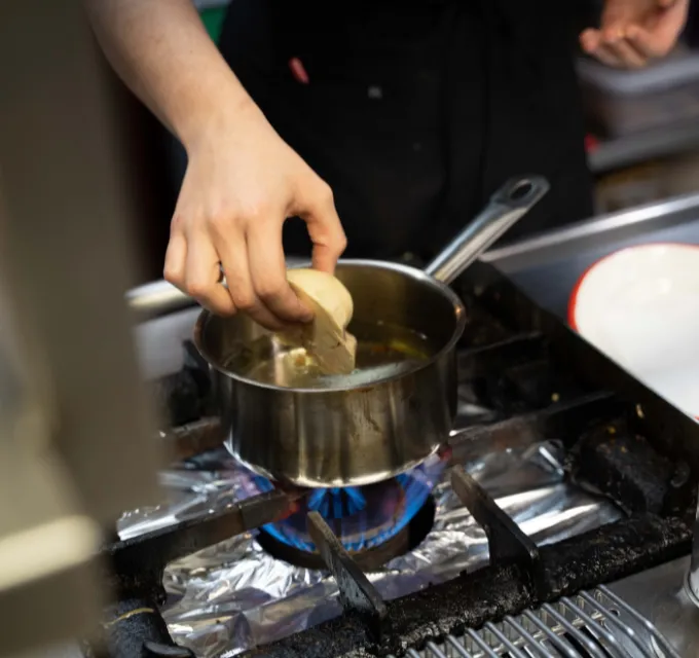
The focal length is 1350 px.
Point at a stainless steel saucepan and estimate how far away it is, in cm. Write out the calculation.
Pixel: (382, 380)
Endpoints: (241, 461), (546, 189)
Apparent size = √((546 − 241)² + (461 − 189)²) = 409 px
Real size ≈ 24.8 cm
Depth = focal length × real size / apparent size = 1350 × 24.8 / 409 = 81.9 cm
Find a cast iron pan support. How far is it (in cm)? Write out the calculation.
Pixel: (499, 528)
Endpoints: (452, 469), (544, 588)
Apparent size = √((544 − 452)² + (588 − 469)²) = 150 px
Real size ≈ 8.9 cm
Depth = focal length × real size / apparent size = 1350 × 8.9 / 150 = 80.1 cm
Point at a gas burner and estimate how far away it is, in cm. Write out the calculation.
Pixel: (356, 509)
Endpoints: (263, 527), (428, 499)
Apparent size = √((428 − 263)² + (527 − 499)²) = 167 px
Real size ≈ 10.7 cm
Depth = focal length × real size / apparent size = 1350 × 10.7 / 167 = 86.5 cm
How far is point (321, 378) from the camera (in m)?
0.876
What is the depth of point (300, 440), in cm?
79.2
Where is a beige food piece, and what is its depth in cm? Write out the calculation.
Pixel: (325, 320)
Endpoints: (310, 269), (339, 373)
Apparent size = √((339 − 310)² + (373 − 269)²) = 108 px
Real size ≈ 6.8 cm
Depth = focal length × real size / apparent size = 1350 × 6.8 / 108 = 85.0 cm
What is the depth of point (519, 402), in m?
0.958
